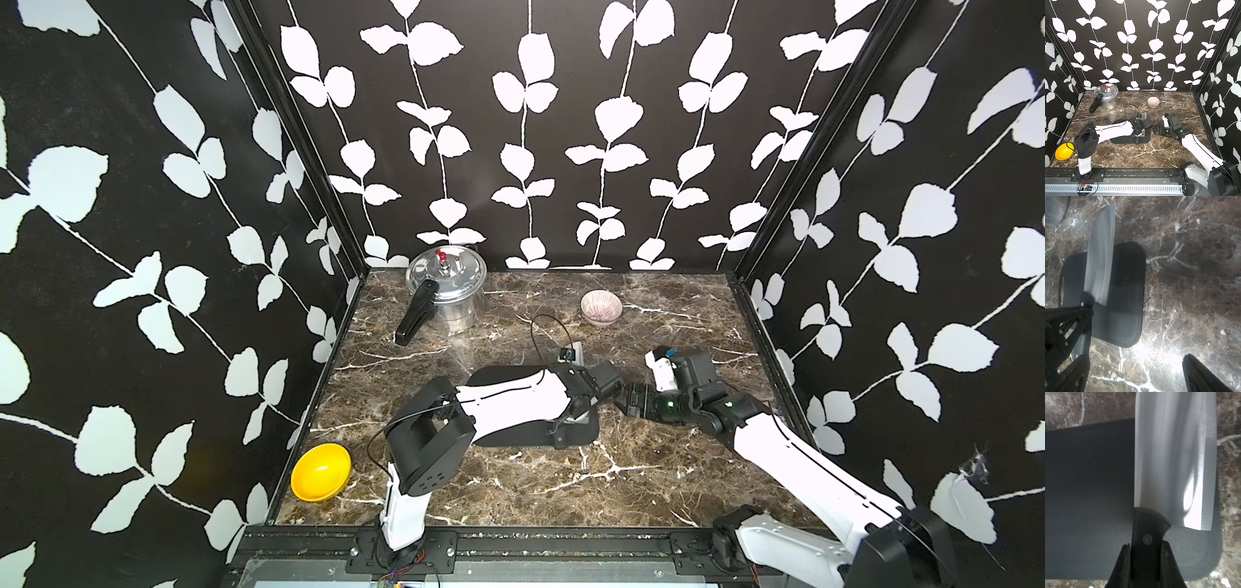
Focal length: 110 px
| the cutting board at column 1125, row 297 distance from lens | 0.216 m |
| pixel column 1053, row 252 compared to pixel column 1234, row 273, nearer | pixel column 1234, row 273 |
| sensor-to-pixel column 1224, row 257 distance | 0.155 m |
